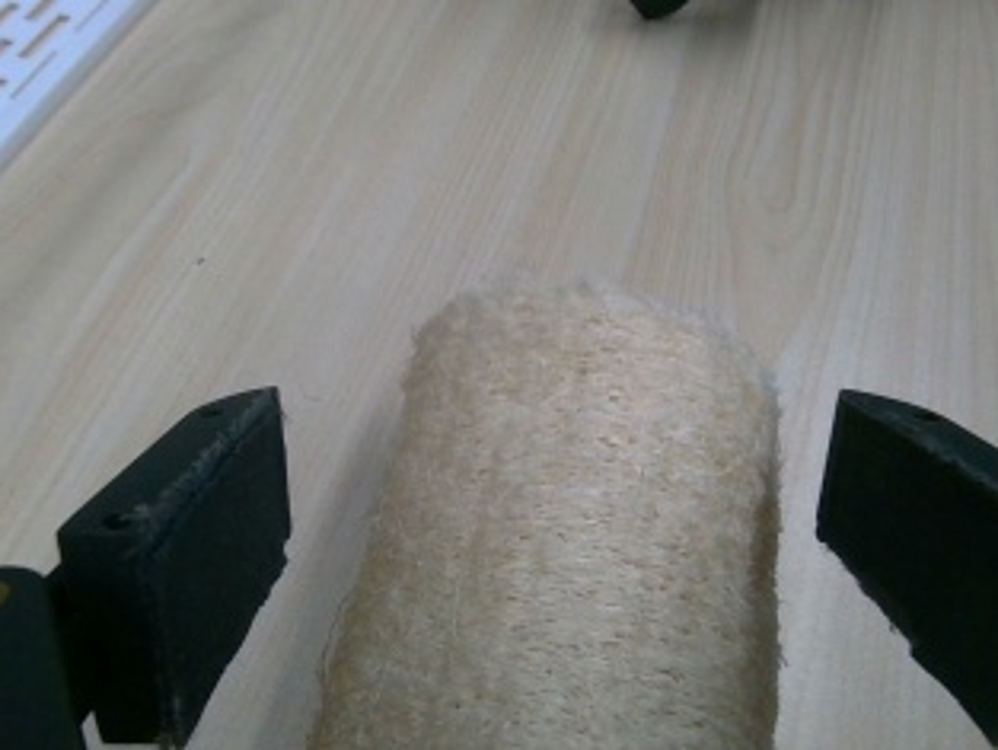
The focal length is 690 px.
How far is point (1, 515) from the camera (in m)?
0.143
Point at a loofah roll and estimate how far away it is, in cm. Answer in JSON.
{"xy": [556, 630], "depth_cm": 8.0}
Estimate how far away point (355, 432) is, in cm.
15.5
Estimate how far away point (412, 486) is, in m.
0.096
